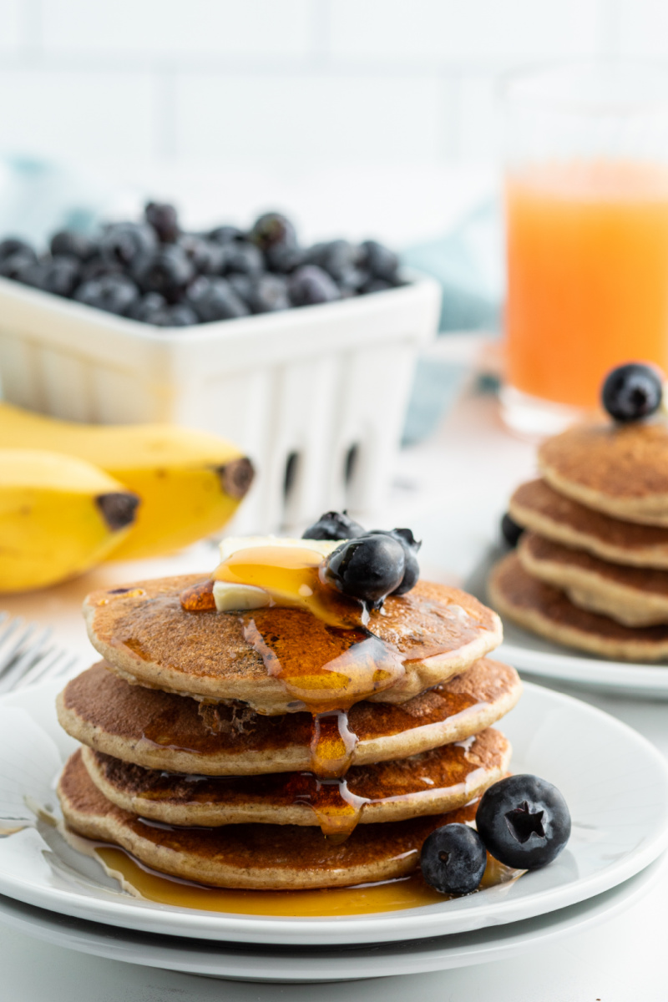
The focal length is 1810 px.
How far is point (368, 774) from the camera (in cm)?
34.3
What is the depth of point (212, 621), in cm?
34.7
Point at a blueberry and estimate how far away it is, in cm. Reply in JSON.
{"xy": [523, 822], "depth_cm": 33.3}
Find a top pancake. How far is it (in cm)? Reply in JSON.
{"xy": [240, 667], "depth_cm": 33.1}
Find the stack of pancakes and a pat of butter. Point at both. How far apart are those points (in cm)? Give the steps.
Stack of pancakes: at (266, 747), depth ≈ 33.4 cm
Pat of butter: at (276, 541), depth ≈ 36.1 cm
Offset in the image plane ≈ 3.7 cm
Depth offset = 36.1 - 33.4 = 2.7 cm
Total distance = sqrt(offset in the image plane^2 + depth offset^2) = sqrt(3.7^2 + 2.7^2) = 4.6 cm
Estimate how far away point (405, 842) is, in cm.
34.3
